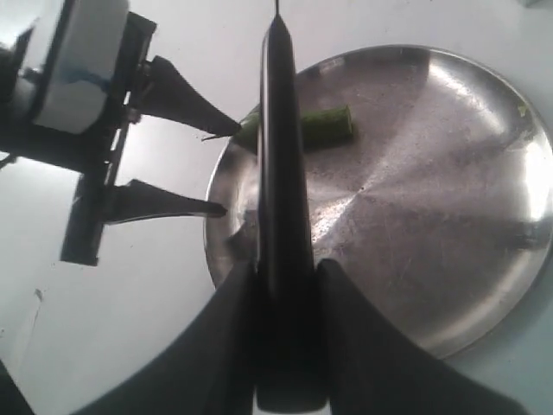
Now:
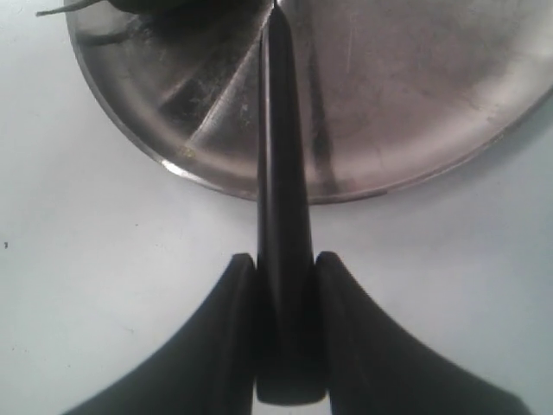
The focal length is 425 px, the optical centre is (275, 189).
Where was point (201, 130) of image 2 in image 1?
hidden
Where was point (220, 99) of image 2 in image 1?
hidden
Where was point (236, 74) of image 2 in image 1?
hidden
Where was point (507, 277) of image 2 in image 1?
out of view
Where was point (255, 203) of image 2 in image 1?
hidden
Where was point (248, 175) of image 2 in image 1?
hidden
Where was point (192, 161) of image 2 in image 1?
hidden
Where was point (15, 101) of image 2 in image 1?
[170, 314]
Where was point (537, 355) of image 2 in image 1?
out of view
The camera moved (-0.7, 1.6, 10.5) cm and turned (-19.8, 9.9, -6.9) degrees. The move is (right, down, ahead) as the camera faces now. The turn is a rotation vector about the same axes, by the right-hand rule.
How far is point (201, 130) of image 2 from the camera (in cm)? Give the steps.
Same point in image 1: hidden, so can't triangulate
Depth ≈ 21.3 cm
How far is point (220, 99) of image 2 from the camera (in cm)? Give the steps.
Same point in image 1: hidden, so can't triangulate
Depth ≈ 21.4 cm
